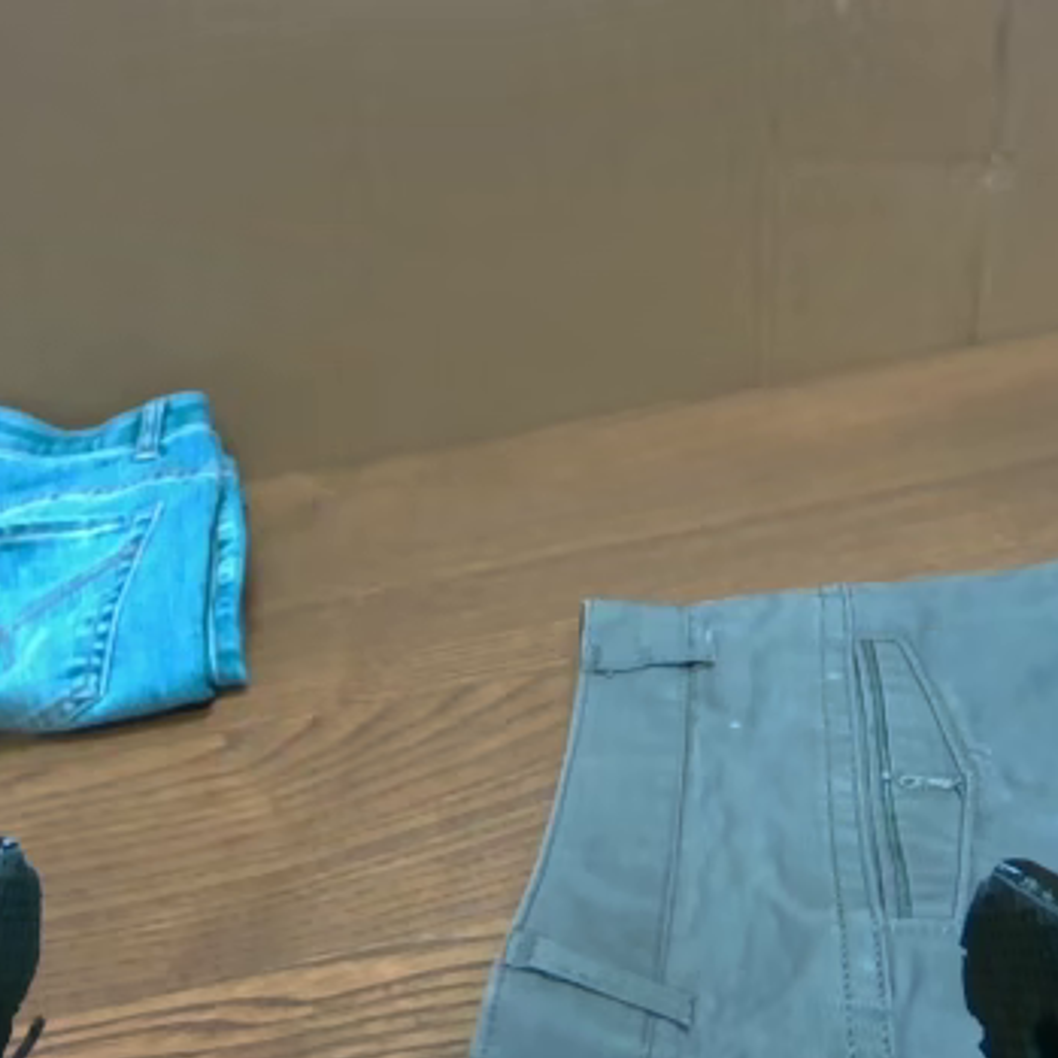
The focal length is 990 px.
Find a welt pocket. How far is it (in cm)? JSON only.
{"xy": [907, 741], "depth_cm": 34.2}
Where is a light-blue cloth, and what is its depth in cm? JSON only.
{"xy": [10, 592], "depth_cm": 45.2}
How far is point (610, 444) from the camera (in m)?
0.589
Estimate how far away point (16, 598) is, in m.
0.447
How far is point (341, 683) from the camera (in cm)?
42.1
